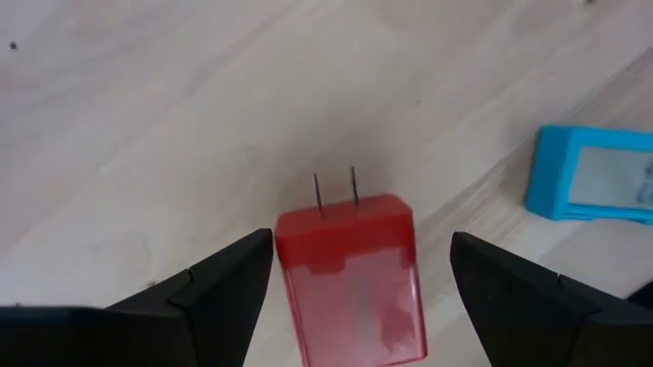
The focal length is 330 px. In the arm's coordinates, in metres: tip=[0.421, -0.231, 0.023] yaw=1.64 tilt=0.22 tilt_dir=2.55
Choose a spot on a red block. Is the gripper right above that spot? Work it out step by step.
Red block: pixel (351, 280)
Spot straight below the gripper: (360, 244)
Gap right in the image: about -0.004 m
Gap up in the image: about -0.011 m
Image right, in the arm's axes = (cos(yaw), sin(yaw)) = (cos(1.64), sin(1.64)) = (-0.069, 0.998)
Image up, in the arm's axes = (-sin(yaw), cos(yaw)) = (-0.998, -0.069)
Move = gap right * image right + gap up * image up = -0.004 * (-0.069, 0.998) + (-0.011) * (-0.998, -0.069) = (0.011, -0.003) m
Target = tip + move = (0.421, -0.231) + (0.011, -0.003) = (0.432, -0.234) m
Length of the move = sqrt(0.011^2 + (-0.003)^2) = 0.011 m
Lined up (within 0.02 m)? 0.011 < 0.02, so yes
